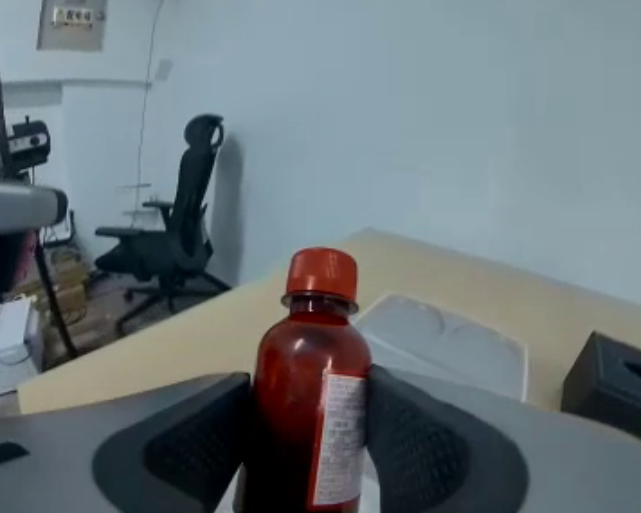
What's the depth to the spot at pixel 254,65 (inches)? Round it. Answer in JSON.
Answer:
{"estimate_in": 45}
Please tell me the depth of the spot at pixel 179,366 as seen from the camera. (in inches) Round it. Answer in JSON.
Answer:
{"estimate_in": 13}
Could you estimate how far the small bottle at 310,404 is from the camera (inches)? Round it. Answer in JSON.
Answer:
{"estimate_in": 3}
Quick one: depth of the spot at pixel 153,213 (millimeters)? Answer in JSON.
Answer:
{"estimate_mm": 1952}
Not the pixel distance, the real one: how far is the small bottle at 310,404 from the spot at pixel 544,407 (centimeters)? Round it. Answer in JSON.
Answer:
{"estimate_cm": 39}
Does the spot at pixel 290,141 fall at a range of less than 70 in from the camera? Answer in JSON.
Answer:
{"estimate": true}
